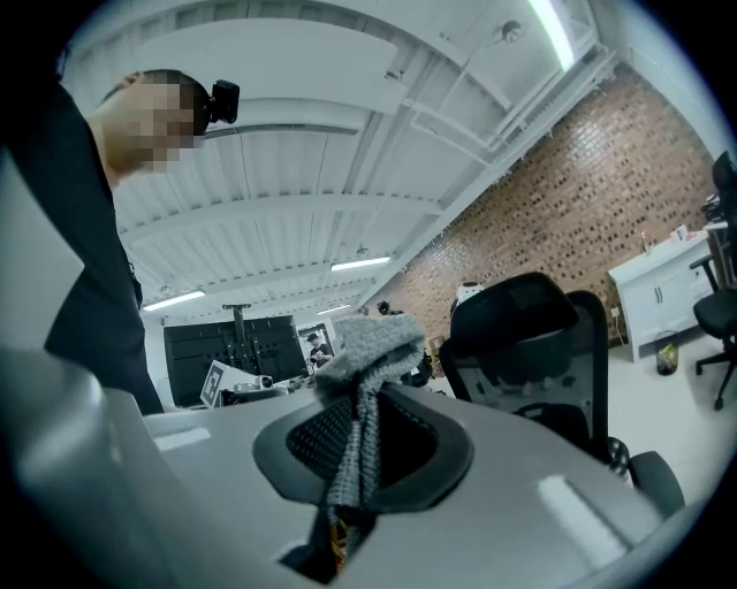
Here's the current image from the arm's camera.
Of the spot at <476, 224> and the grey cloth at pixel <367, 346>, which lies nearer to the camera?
the grey cloth at pixel <367, 346>
